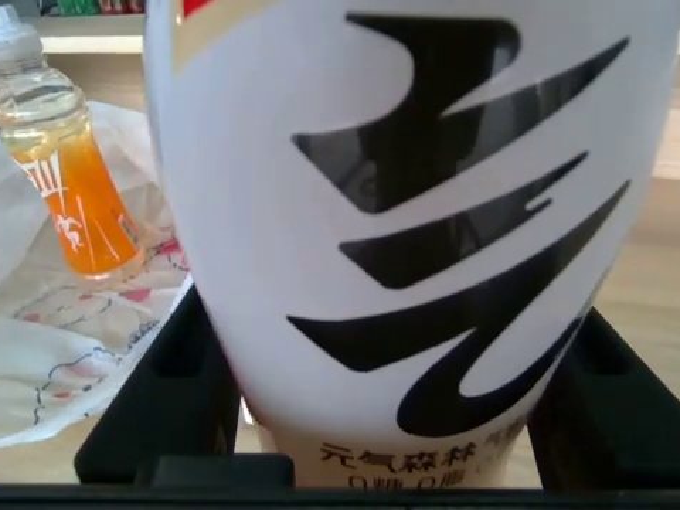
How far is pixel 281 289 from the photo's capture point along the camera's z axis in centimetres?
6.1

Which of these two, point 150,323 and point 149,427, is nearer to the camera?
point 149,427

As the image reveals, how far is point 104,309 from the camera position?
397 millimetres

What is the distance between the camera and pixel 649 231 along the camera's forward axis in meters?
0.414

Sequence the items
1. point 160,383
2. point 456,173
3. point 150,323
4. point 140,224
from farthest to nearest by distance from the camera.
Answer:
1. point 140,224
2. point 150,323
3. point 160,383
4. point 456,173

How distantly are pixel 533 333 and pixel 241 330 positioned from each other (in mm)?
43

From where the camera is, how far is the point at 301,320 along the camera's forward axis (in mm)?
63

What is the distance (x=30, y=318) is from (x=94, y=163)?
14.5 cm

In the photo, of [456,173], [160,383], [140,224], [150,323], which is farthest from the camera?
[140,224]

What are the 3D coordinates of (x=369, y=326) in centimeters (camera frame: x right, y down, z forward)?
(0.4, 0.9, 6.2)

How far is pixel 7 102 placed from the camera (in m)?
0.329

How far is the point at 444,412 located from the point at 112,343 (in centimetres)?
35.3

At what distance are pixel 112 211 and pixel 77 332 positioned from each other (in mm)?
107

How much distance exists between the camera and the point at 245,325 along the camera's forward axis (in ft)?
0.225

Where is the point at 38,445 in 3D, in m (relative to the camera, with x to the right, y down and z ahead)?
(-0.196, 0.124, 0.301)

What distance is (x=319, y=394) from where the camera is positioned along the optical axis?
0.071 meters

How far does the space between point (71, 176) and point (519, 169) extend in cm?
39.9

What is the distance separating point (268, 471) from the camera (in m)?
0.060

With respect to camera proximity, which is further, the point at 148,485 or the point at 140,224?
the point at 140,224

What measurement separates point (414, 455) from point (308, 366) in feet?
0.084

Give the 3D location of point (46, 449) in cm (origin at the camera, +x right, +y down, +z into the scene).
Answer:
(-19.0, 12.6, 29.8)

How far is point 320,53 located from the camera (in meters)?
0.046
